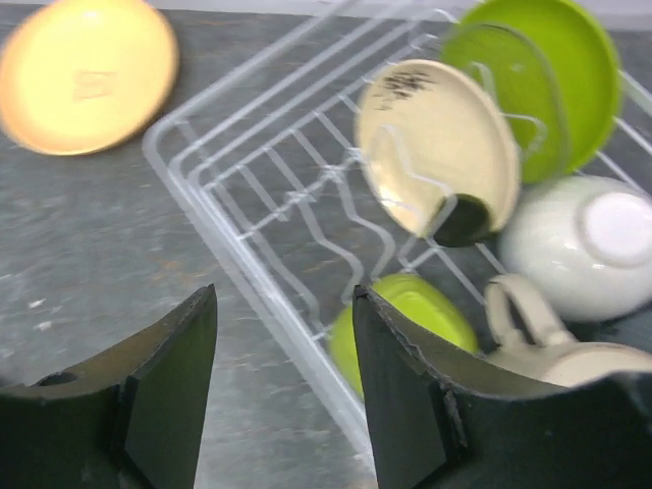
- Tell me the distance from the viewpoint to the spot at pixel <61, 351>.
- 38.9 cm.
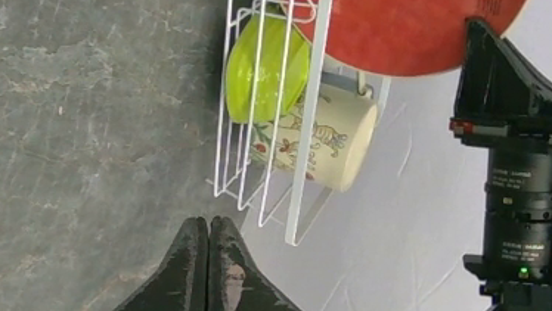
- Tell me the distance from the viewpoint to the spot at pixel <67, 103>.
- 41.2 cm.
